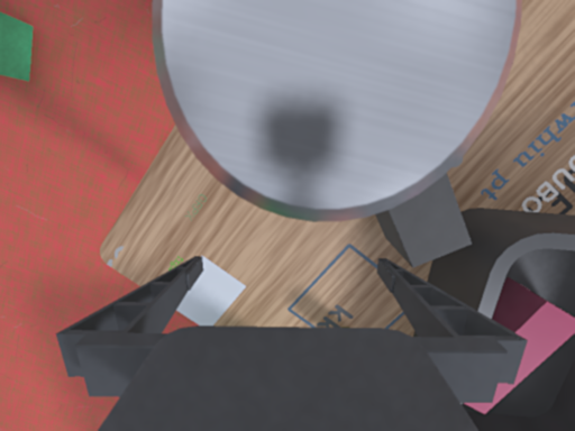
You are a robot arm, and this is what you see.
### Give me the range from the camera to the can at 331,94. Answer in cm.
4.5

### Now find how far the block at 426,225 is from the bin at 539,274. Answer in cm.
12.3

### Estimate the distance from the camera to the block at 426,225. Answer in cm.
12.9

### Report the depth value at the surface at 39,381. Answer in cm.
23.1

### What distance is the bin at 539,274 from the camera at (cm)?
17.8

### What's the distance to the surface at 525,10 from the camera position (cm)?
14.0

